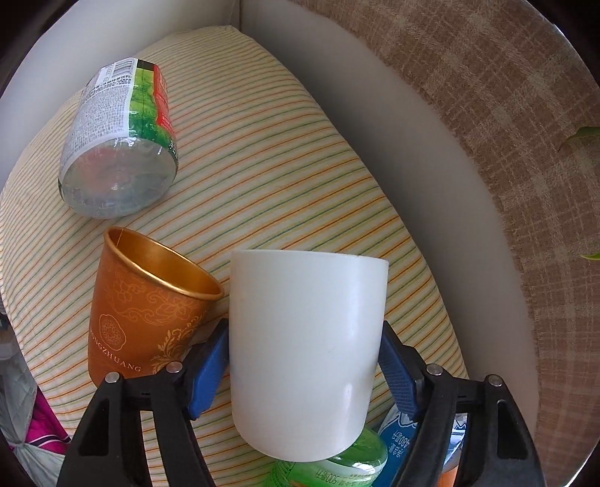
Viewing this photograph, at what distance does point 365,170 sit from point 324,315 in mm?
138

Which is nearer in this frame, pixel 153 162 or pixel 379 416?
pixel 153 162

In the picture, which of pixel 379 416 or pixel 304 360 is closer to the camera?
pixel 304 360

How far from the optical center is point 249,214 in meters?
0.145

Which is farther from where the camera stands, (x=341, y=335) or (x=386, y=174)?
(x=386, y=174)

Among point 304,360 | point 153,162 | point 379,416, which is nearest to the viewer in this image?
point 304,360

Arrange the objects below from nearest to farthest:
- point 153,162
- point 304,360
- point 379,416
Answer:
point 304,360
point 153,162
point 379,416

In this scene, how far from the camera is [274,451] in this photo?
0.069 meters

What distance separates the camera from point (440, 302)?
15.9cm

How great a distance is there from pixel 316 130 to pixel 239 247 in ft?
0.360

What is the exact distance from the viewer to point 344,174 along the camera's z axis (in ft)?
0.526

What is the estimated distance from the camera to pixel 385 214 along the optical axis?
16.1cm

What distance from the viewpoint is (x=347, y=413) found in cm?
7.1

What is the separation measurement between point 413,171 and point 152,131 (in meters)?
0.194

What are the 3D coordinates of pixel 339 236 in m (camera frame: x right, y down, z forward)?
(0.025, -0.016, 0.152)

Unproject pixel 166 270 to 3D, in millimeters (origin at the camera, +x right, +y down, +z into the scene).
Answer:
(-80, 6, 119)

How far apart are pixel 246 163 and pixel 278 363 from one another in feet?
0.440

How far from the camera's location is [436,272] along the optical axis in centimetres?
19.0

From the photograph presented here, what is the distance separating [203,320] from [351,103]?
225 mm

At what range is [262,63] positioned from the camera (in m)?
0.168

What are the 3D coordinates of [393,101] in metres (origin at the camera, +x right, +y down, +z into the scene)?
(0.075, -0.129, 0.144)

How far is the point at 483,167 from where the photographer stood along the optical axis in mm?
111

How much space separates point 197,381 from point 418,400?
7.1cm
